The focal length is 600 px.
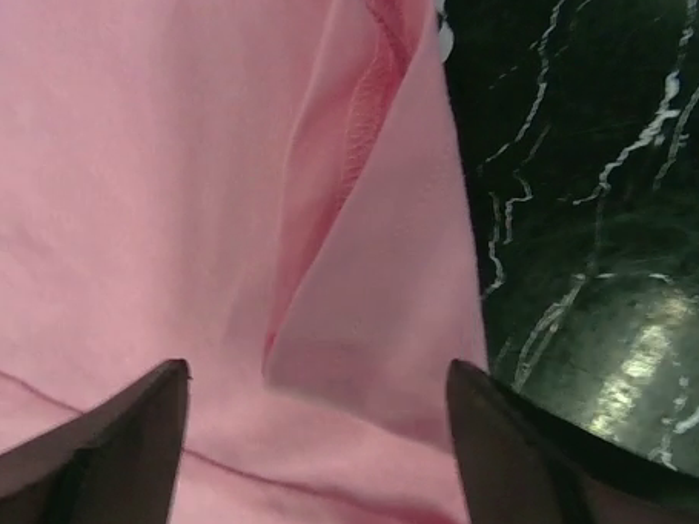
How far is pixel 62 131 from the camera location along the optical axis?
157 mm

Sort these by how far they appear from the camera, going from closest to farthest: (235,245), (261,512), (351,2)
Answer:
(351,2)
(235,245)
(261,512)

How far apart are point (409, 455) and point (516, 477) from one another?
0.261ft

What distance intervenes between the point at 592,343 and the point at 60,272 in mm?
148

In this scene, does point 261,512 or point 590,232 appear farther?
point 261,512

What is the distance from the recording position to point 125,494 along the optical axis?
97 millimetres

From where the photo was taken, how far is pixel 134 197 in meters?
0.160

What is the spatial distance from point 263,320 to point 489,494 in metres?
0.079

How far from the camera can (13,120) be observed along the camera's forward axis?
6.23 inches

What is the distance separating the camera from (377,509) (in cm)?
16.9

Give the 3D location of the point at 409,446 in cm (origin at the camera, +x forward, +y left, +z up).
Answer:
(17.0, -1.7, -5.3)

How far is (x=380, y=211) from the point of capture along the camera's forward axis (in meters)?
0.151

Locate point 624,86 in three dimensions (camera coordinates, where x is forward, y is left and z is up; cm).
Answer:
(14.0, -6.2, 3.9)

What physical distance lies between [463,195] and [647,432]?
0.269 ft

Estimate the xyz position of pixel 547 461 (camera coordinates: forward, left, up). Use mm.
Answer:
(84, -28, -28)

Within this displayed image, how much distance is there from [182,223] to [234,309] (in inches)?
1.08

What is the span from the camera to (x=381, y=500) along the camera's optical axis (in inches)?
6.97

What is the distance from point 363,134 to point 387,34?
23 mm

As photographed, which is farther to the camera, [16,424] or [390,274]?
[16,424]

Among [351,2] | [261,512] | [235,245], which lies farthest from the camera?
[261,512]

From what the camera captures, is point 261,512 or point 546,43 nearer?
point 546,43

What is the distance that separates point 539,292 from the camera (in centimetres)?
15.5

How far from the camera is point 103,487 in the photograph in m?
0.087
